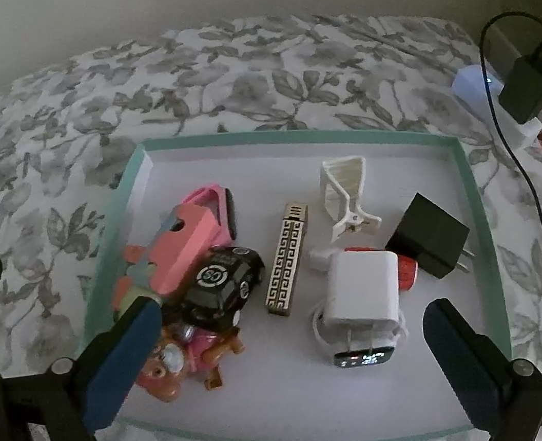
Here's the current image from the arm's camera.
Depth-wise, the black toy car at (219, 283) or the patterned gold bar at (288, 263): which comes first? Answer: the black toy car
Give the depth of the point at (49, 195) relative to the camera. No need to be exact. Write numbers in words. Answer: two hundred ninety-seven millimetres
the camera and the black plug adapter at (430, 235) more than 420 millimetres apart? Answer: nope
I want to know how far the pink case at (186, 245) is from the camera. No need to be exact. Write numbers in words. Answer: two hundred millimetres
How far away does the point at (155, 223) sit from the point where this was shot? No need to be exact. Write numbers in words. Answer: two hundred sixty-one millimetres
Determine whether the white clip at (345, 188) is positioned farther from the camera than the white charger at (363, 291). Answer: yep
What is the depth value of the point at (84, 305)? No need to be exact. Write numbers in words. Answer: two hundred thirty-two millimetres
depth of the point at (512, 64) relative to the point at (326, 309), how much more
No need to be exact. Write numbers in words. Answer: one hundred eighty-three millimetres
